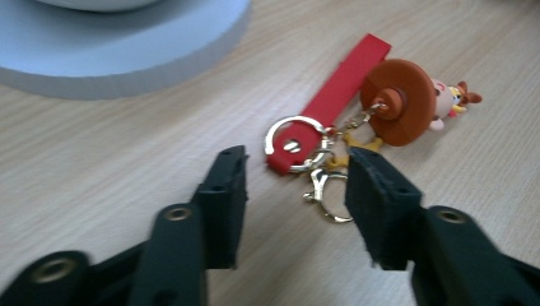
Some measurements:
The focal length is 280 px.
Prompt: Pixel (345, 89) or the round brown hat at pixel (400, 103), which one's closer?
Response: the round brown hat at pixel (400, 103)

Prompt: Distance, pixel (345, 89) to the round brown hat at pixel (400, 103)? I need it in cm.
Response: 3.1 cm

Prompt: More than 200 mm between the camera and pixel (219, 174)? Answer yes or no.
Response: no

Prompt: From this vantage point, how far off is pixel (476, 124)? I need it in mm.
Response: 155 mm

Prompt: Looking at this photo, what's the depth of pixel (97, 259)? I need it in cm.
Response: 9.9 cm

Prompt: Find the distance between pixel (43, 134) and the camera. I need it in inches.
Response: 4.7 in

